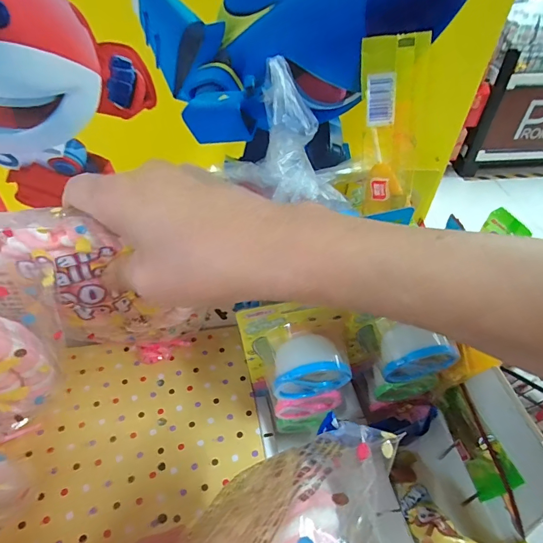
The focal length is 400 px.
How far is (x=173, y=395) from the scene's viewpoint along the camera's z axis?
1.105 ft

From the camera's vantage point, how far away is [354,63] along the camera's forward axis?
0.834 ft

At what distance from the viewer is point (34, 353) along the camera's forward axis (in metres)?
0.213

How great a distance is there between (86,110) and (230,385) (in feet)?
0.770

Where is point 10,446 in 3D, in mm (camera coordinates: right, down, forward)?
(-199, 133, 301)

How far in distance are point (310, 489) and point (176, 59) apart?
0.234 meters

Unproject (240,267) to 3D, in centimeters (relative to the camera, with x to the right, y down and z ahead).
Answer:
(-1.3, -0.2, 17.1)

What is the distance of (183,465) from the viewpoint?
0.297 metres

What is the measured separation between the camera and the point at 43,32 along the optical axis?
21.3cm

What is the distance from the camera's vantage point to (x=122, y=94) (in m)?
0.243

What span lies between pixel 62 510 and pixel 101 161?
24.4 cm

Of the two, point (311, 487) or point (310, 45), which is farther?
point (310, 45)

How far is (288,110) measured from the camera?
238mm

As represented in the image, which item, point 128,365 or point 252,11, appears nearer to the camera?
point 252,11

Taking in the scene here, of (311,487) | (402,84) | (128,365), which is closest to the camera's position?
(311,487)

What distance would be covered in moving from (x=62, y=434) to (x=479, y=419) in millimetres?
329

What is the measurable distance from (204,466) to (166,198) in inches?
8.42

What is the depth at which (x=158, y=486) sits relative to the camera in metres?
0.288

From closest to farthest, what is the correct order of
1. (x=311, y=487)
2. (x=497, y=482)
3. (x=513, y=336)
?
1. (x=311, y=487)
2. (x=513, y=336)
3. (x=497, y=482)

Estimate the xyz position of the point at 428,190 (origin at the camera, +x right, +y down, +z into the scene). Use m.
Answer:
(0.134, -0.069, 0.339)

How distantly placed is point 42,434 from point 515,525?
0.359 metres

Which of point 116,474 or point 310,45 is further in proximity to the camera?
point 116,474

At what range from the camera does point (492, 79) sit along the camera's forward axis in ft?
7.389
